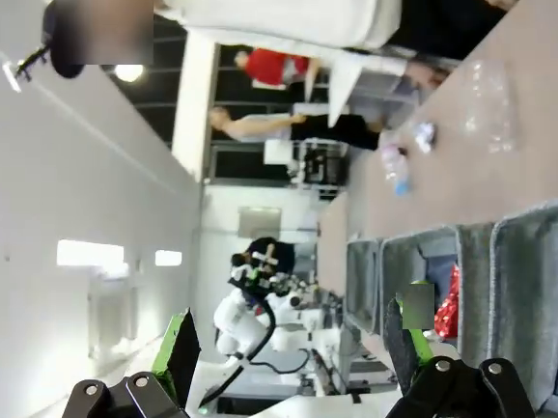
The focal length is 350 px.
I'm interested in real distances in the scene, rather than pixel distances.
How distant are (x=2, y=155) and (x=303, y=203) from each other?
15.819 ft

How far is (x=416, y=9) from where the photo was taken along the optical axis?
59.5 cm

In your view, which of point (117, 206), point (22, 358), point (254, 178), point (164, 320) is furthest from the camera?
point (254, 178)

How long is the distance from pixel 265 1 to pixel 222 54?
6.734 m

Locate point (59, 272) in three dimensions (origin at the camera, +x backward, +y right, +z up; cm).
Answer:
(-209.3, -151.8, -43.0)

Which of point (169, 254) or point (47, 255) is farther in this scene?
point (169, 254)

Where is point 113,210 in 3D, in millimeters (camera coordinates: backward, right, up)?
(-2976, -1502, -9)

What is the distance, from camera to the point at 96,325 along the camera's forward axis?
8.339 feet

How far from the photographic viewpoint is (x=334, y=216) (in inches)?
87.84

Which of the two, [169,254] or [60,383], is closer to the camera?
[60,383]

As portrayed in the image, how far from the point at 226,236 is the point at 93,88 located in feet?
12.131

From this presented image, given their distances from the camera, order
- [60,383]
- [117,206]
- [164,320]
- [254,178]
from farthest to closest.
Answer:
[254,178] → [164,320] → [117,206] → [60,383]

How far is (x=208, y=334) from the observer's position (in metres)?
5.572

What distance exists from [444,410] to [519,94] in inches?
17.28

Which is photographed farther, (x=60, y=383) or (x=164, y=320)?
(x=164, y=320)

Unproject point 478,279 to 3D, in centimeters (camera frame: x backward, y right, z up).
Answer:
(-38.5, 24.8, -8.5)

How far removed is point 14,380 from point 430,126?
229.1cm

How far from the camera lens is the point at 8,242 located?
1.569m

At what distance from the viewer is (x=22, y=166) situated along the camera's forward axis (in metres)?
1.703

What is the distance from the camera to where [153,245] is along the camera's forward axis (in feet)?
12.999

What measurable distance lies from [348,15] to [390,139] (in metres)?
0.341

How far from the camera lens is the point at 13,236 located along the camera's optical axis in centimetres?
162.9

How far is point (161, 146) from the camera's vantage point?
427.3 cm
